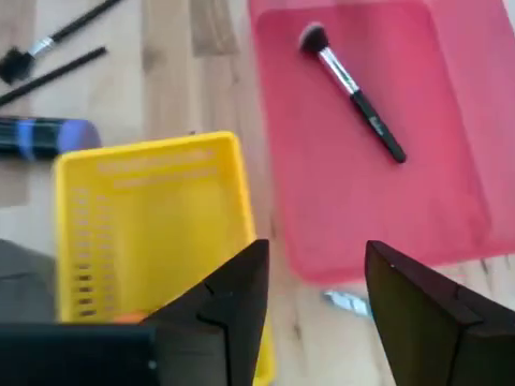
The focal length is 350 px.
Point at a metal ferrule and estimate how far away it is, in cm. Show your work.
Pixel: (326, 57)
Endpoints: (323, 50), (353, 92)
Apparent size = sqrt((353 - 323)^2 + (92 - 50)^2) = 52 px
True size ≈ 4.5 cm
Depth = focal length * true size / apparent size = 350 * 4.5 / 52 = 30.3 cm
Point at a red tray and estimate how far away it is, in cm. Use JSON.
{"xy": [474, 203], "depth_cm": 28.7}
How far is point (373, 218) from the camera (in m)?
0.28
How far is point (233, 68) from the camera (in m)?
0.30
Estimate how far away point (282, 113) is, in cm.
29.4
